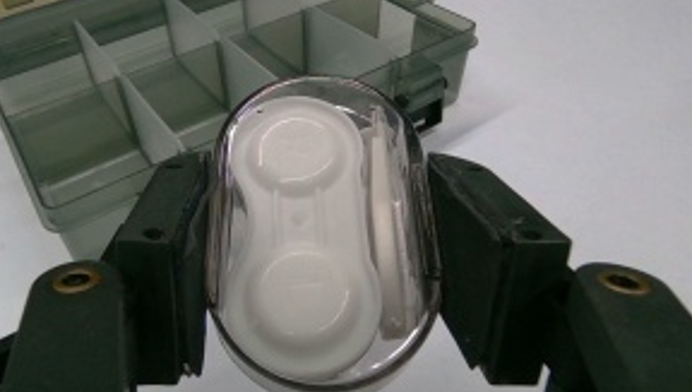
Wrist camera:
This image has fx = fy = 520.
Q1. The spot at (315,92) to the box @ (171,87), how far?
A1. 15.2 cm

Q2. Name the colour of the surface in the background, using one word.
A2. White

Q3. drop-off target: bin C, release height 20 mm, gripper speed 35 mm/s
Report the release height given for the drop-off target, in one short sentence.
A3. The release height is 20 mm.

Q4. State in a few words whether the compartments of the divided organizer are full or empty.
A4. They look empty

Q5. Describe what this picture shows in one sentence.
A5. A black two-fingered gripper holds a clear oval case with a white contact lens case and a slim white tool inside, in front of a divided, see-through grey-green organizer box on a white surface.

